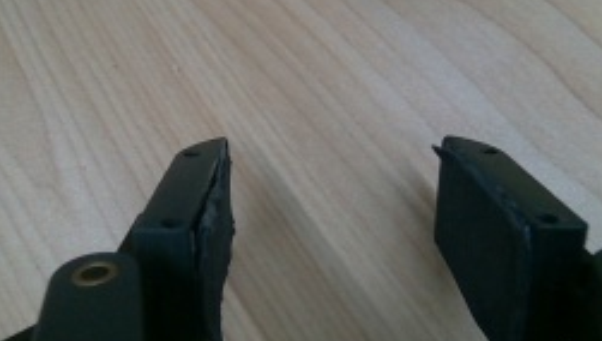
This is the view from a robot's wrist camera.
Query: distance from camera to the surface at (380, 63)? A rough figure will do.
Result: Its depth is about 0.12 meters.
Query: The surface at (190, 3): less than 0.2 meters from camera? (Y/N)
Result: Y.
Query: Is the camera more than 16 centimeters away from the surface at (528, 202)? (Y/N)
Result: N.
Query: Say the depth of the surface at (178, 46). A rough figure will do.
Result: Close to 0.12 meters.
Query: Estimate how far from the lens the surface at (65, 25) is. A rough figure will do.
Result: It's 0.13 meters away.
